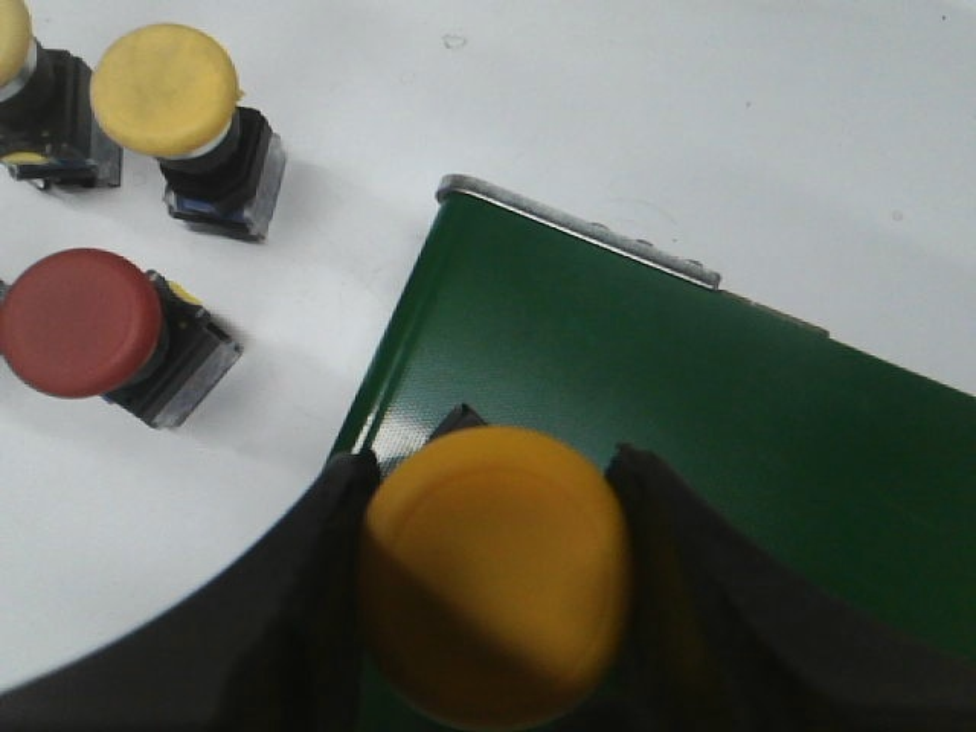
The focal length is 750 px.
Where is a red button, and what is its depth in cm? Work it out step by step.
Location: (83, 313)
Edges: (80, 249), (80, 395)
Apparent size = 395 - 249 = 146 px
True size ~ 3.6 cm
Distance from the camera = focal length * true size / apparent size = 750 * 3.6 / 146 = 18.5 cm
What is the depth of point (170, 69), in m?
0.199
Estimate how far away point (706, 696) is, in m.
0.083
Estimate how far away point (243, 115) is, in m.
0.237
